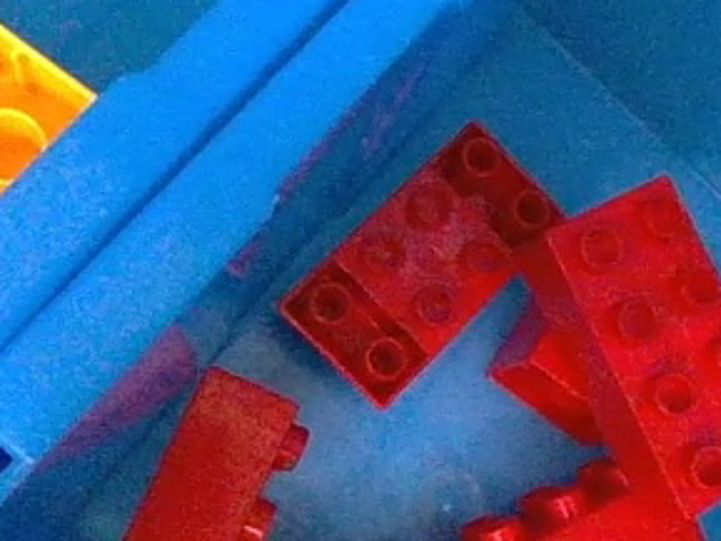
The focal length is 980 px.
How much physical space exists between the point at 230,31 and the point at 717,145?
0.154m

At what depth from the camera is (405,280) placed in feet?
0.699

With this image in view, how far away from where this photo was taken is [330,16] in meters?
0.127

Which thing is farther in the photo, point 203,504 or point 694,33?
point 694,33

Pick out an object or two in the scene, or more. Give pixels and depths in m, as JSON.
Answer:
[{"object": "sorted red bricks", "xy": [662, 342], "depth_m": 0.187}]

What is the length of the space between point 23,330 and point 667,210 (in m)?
0.129

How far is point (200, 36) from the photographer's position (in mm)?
122

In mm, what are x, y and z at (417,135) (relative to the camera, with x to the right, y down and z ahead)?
(14, -32, 239)

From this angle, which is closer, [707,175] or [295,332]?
[295,332]

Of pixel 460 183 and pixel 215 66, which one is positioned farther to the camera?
pixel 460 183

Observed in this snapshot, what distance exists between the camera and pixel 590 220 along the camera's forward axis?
19.0 centimetres

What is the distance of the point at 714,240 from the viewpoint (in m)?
0.250

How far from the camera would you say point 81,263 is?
0.114 m

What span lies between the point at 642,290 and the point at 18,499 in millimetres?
120

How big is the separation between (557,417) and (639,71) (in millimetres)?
88

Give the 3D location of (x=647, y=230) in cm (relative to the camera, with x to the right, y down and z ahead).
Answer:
(5.8, -0.8, 19.1)

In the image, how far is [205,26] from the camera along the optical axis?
122 mm

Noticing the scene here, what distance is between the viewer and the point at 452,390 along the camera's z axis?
230 mm
